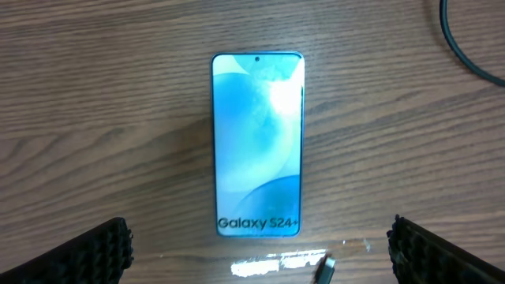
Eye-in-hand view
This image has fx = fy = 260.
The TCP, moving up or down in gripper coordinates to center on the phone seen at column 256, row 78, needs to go 3 cm up.
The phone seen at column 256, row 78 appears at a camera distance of 21 cm.
